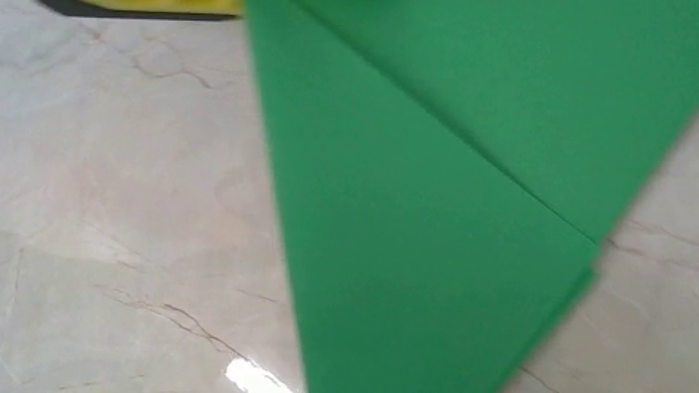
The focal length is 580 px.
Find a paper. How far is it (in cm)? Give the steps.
Location: (469, 169)
Edge pixels: (245, 2), (602, 245)
Apparent size = sqrt((602 - 245)^2 + (245 - 2)^2) = 432 px
True size: about 9.0 cm
Depth = focal length * true size / apparent size = 580 * 9.0 / 432 = 12.1 cm
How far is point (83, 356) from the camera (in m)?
0.178
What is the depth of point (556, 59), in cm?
12.8
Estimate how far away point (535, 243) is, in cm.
12.7
